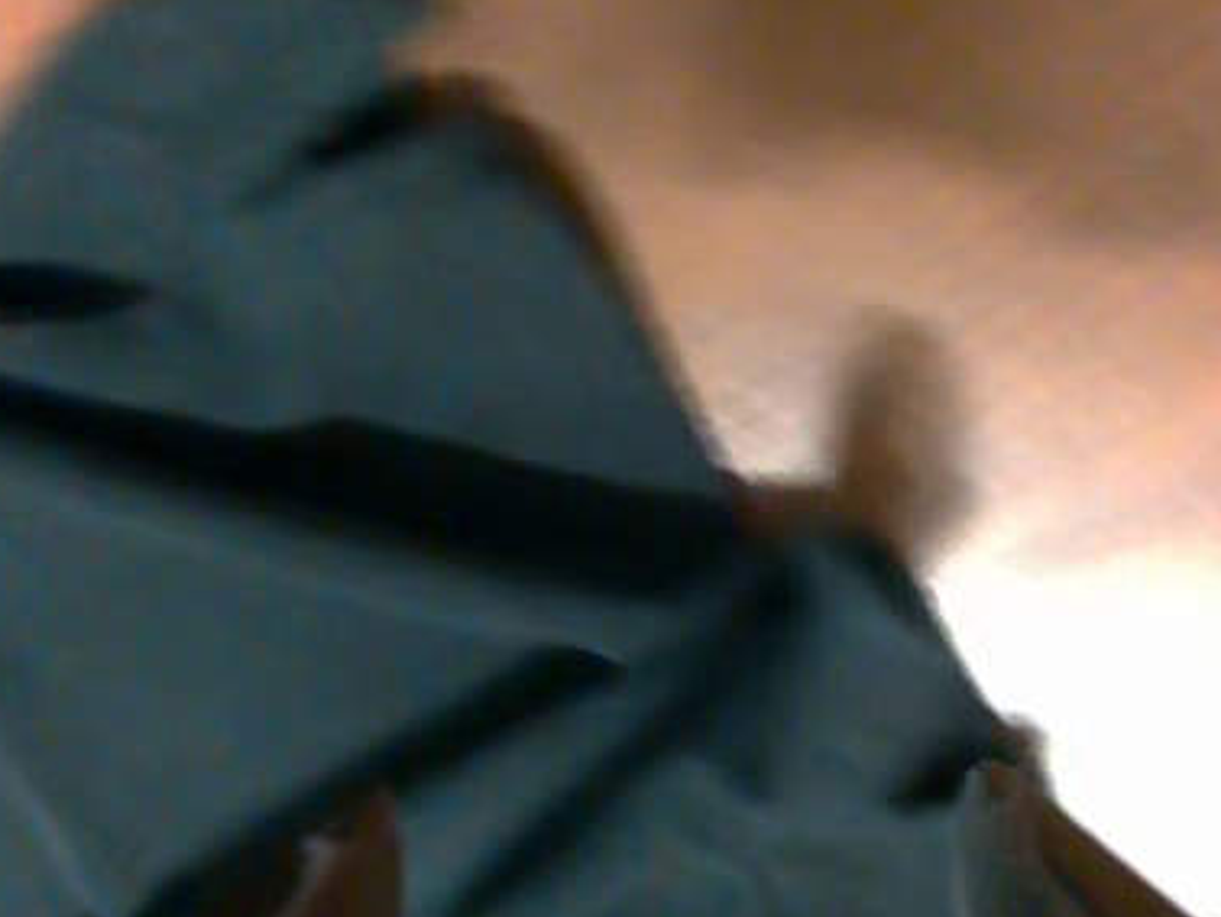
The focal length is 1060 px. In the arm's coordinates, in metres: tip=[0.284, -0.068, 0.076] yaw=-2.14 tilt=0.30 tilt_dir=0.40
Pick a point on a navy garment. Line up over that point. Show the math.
Navy garment: pixel (186, 523)
Where the gripper would land: (802, 546)
Gap right in the picture ≈ -0.122 m
Gap up in the picture ≈ -0.007 m (as if seen from straight overhead; perspective puts the point's pixel above the landing spot)
Picture right, in the arm's axes = (cos(yaw), sin(yaw)) = (cos(-2.14), sin(-2.14)) = (-0.539, -0.842)
Picture up, in the arm's axes = (-sin(yaw), cos(yaw)) = (0.842, -0.539)
Move = gap right * picture right + gap up * picture up = -0.122 * (-0.539, -0.842) + (-0.007) * (0.842, -0.539) = (0.060, 0.106) m
Target = tip + move = (0.284, -0.068) + (0.060, 0.106) = (0.344, 0.038) m
Length of the move = sqrt(0.060^2 + 0.106^2) = 0.122 m
Lined up before moving (within 0.02 m)? 0.122 >= 0.02, so no
